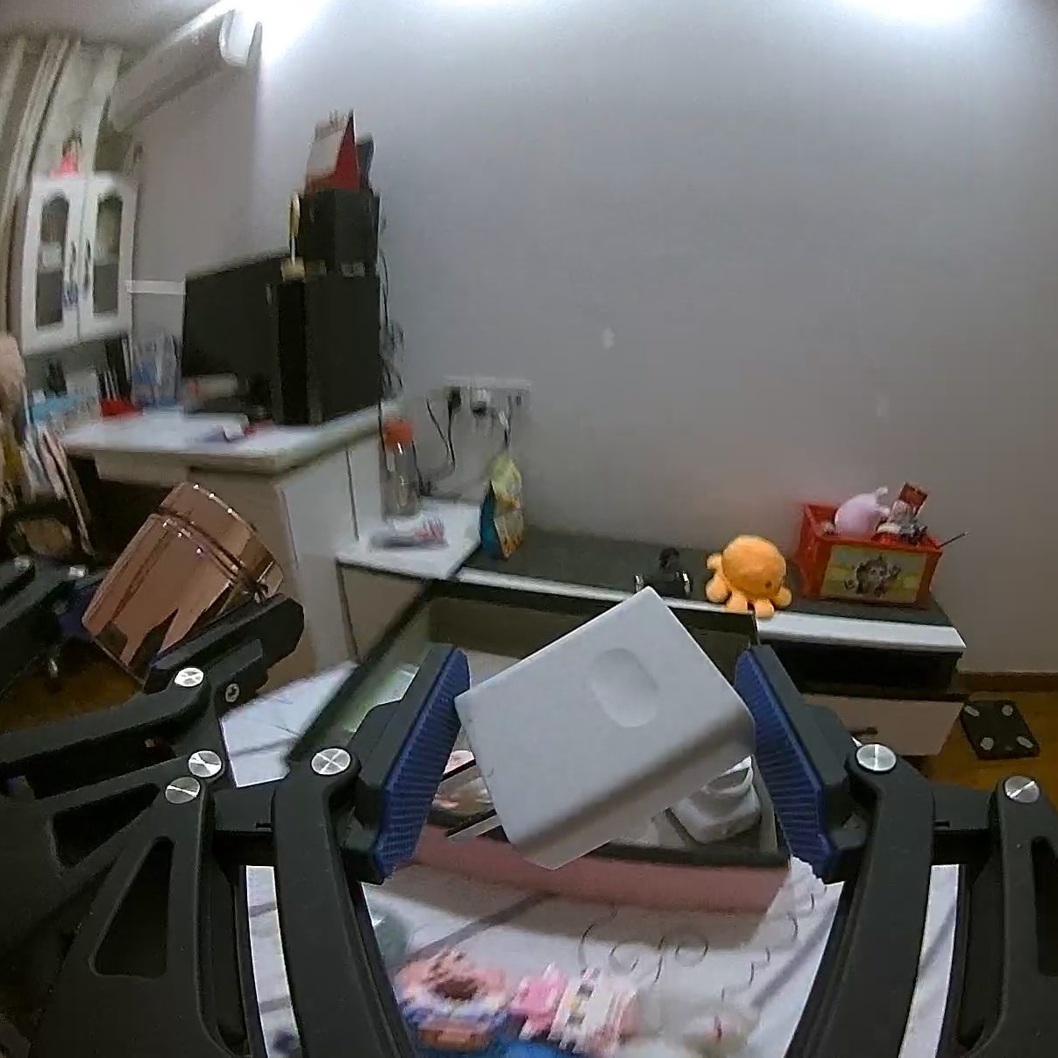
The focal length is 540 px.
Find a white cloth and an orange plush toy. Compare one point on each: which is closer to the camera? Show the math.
White cloth: at (698, 945), depth ~ 21.0 cm
Orange plush toy: at (746, 572), depth ~ 108.7 cm
Compare the depths: 21.0 < 108.7
Closer: white cloth
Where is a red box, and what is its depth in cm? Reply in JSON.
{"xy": [869, 564], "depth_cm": 111.1}
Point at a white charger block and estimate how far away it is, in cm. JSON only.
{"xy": [606, 730], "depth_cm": 9.0}
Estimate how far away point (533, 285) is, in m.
1.233
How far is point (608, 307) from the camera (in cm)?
122.3
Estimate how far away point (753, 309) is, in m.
1.164
